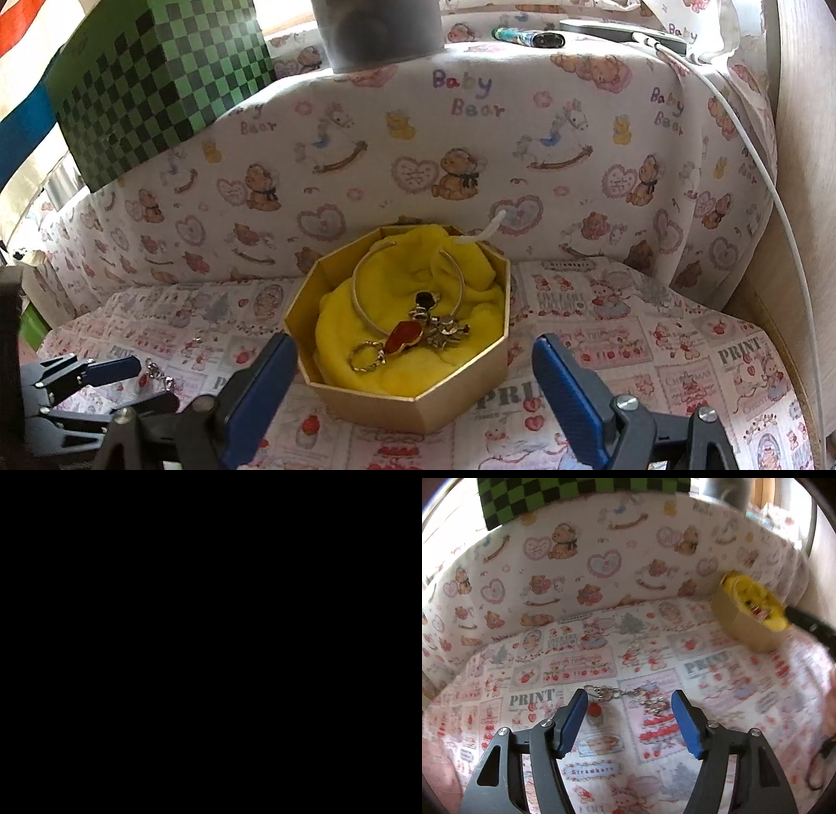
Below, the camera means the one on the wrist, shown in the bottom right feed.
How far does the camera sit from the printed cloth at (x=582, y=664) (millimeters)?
146 millimeters

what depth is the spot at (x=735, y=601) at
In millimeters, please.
141 millimeters

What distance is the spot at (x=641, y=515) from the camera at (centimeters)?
10.8 centimeters

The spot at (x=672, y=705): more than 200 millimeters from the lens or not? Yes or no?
no

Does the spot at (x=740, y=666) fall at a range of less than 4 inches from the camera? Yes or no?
no

